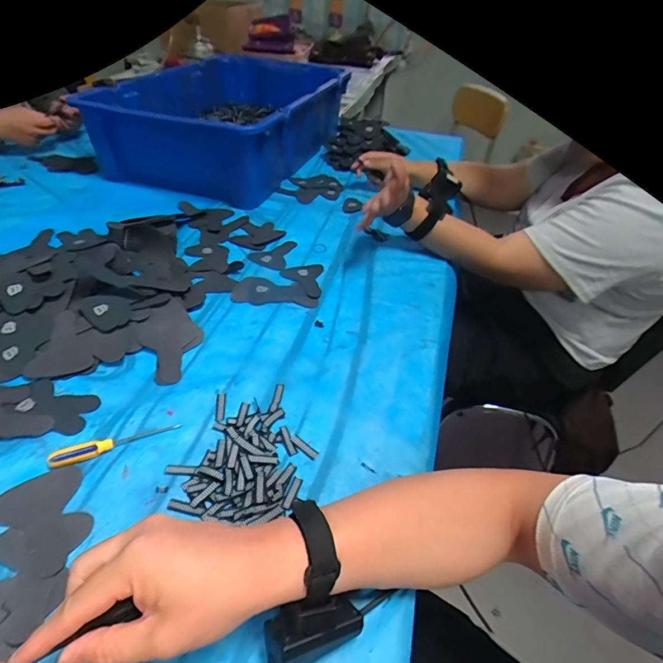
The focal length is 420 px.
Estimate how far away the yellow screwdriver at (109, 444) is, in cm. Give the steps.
Edge pixels: (47, 462), (181, 425)
Physical size across the line of sight ≈ 14.6 cm
Apparent size = √((181 − 47)² + (462 − 425)²) = 139 px
Distance = focal length × physical size ÷ apparent size = 420 × 14.6 ÷ 139 = 44.1 cm
